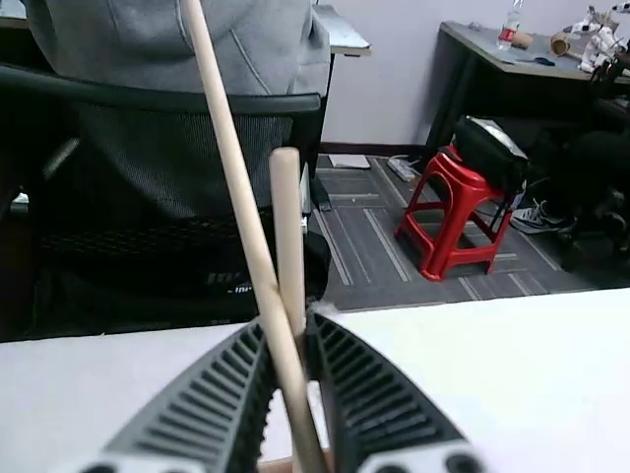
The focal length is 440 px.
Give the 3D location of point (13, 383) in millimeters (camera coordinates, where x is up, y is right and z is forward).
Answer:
(-133, -275, 403)

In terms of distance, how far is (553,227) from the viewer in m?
2.24

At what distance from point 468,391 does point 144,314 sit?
2.090ft

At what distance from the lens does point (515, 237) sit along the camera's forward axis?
2182mm

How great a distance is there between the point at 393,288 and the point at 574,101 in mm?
1612

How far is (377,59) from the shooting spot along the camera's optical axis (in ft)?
7.53

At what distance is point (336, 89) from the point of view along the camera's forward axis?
2.36 meters

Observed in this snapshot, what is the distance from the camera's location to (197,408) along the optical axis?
8.9cm

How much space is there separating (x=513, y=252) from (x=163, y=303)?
171.0cm

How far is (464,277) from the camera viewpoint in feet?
6.16

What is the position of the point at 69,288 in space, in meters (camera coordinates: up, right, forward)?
(-0.094, -0.455, 0.823)

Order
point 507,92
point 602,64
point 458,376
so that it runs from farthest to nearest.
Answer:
point 507,92 > point 602,64 > point 458,376

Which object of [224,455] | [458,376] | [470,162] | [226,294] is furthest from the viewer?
[470,162]

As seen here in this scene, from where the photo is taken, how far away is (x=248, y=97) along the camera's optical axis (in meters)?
0.54

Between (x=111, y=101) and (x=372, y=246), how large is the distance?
1513 millimetres

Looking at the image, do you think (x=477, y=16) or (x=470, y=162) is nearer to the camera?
(x=470, y=162)

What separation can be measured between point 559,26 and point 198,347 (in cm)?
265.5

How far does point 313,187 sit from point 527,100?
49.39 inches

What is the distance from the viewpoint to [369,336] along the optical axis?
1.666ft

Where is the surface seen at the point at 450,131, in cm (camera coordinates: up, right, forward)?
(57.6, 73.5, 243.6)

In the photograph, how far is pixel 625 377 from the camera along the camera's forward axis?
514 millimetres

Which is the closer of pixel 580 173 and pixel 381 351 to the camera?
pixel 381 351
